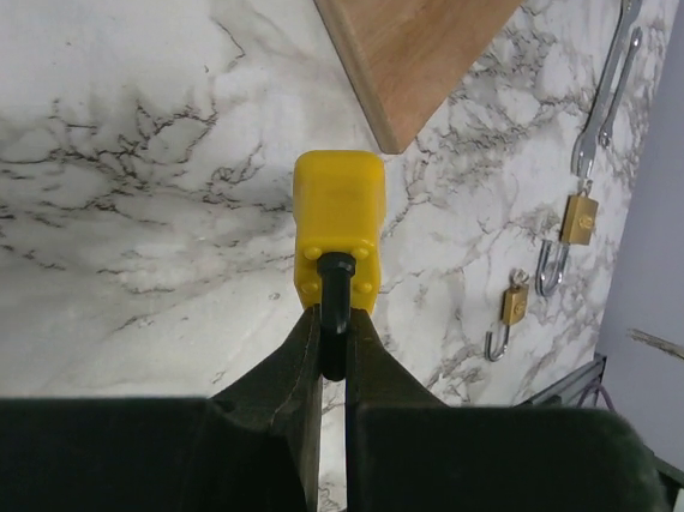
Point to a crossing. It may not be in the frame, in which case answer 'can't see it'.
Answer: can't see it
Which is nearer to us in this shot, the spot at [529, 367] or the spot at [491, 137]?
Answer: the spot at [491, 137]
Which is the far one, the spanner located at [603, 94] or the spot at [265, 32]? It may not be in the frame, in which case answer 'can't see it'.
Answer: the spanner located at [603, 94]
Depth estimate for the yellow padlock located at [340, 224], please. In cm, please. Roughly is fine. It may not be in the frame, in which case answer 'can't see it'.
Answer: 13 cm
